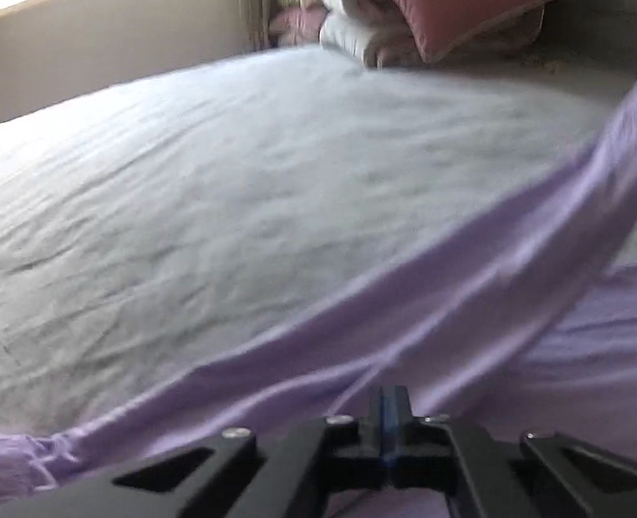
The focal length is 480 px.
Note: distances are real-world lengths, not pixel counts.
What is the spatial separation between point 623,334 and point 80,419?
301mm

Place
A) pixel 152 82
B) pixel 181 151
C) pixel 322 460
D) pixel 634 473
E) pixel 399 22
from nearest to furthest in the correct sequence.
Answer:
pixel 634 473, pixel 322 460, pixel 181 151, pixel 399 22, pixel 152 82

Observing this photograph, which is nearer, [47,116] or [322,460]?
[322,460]

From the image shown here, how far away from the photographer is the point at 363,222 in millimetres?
371

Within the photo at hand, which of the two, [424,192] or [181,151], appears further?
[181,151]

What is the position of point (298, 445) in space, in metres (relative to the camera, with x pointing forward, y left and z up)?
(0.089, 0.005, -0.037)

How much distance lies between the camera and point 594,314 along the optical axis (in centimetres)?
24.1

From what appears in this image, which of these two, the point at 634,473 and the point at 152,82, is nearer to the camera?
the point at 634,473

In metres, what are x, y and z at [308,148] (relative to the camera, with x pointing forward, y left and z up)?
(0.549, 0.014, 0.129)

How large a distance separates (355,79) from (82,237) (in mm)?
657

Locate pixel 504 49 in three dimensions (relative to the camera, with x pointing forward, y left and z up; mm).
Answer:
(1022, -439, 522)

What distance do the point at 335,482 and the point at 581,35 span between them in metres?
1.219

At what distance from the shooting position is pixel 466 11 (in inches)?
32.40

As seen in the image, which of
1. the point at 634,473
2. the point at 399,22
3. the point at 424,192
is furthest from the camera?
the point at 399,22

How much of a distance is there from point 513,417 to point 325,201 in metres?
0.268

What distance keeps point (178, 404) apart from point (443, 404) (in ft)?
0.385

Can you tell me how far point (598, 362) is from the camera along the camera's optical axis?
21.2cm

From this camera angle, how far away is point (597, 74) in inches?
33.08

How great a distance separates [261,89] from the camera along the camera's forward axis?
91.9 centimetres

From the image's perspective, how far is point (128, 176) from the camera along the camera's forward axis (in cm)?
54.2

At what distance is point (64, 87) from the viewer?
2116mm

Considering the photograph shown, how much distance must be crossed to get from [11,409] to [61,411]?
0.040 m

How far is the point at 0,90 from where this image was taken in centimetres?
197.7
